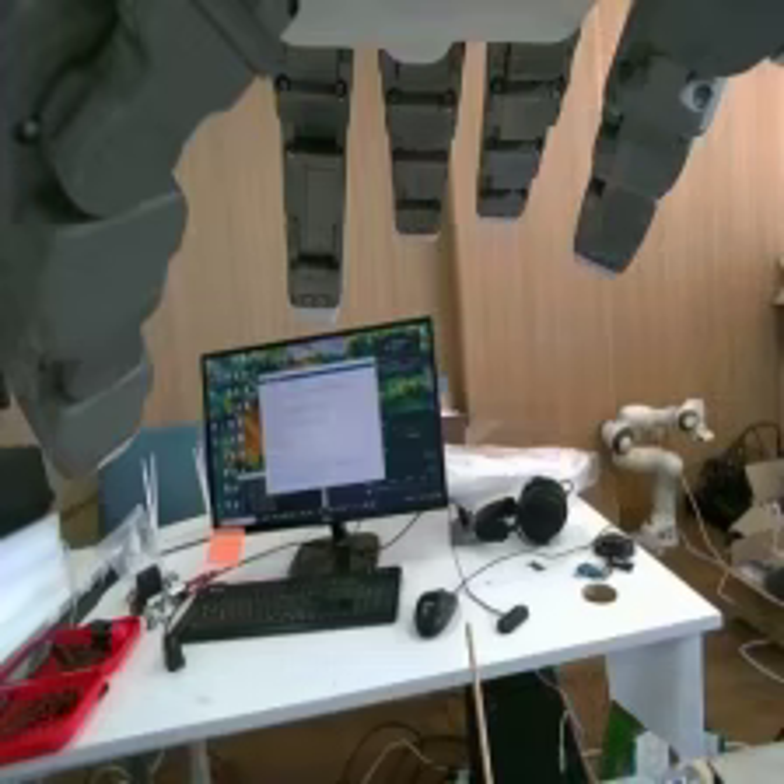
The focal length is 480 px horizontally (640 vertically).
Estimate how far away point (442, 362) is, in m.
2.864
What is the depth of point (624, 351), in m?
2.769
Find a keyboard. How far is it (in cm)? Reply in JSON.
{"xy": [222, 610], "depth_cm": 94.1}
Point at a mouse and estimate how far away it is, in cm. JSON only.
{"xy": [435, 610], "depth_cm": 81.9}
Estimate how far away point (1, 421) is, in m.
2.453
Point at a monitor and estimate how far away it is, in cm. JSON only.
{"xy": [337, 428], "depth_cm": 107.0}
